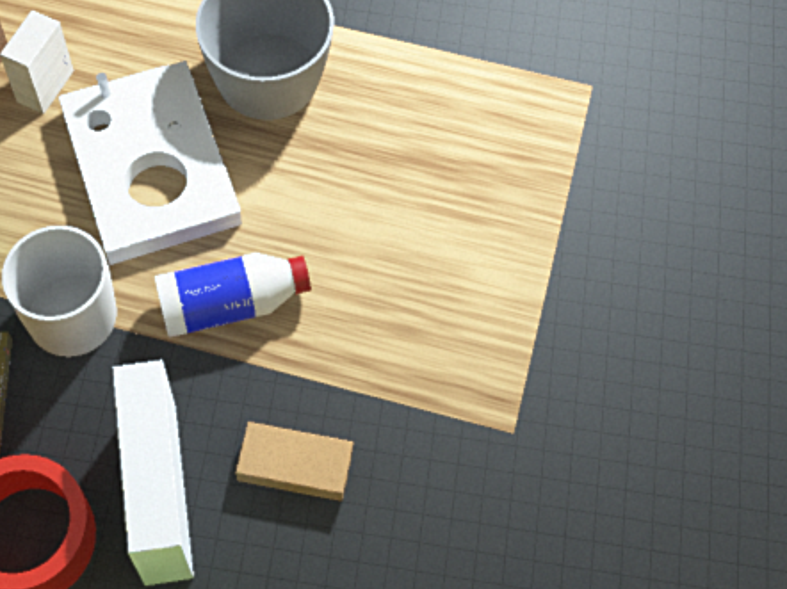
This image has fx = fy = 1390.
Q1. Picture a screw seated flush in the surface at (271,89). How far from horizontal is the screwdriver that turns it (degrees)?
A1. 6

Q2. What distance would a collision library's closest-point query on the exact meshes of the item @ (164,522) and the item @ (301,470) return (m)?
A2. 0.041

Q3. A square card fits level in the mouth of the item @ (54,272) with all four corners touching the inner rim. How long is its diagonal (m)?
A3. 0.074

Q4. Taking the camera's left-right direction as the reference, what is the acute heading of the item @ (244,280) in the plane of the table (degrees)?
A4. 16

